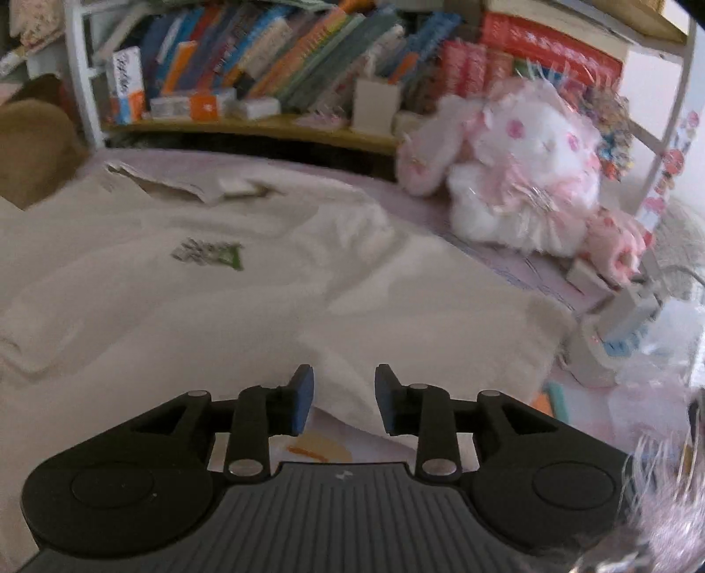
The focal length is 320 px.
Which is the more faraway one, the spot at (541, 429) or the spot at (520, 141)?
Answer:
spot at (520, 141)
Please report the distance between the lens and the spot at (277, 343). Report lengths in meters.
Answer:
0.253
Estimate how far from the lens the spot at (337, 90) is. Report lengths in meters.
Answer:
0.381
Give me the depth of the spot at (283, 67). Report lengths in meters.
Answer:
0.380
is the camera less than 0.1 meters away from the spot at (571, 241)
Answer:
No.
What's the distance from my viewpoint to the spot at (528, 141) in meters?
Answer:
0.225
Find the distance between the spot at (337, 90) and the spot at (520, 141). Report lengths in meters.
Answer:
0.262
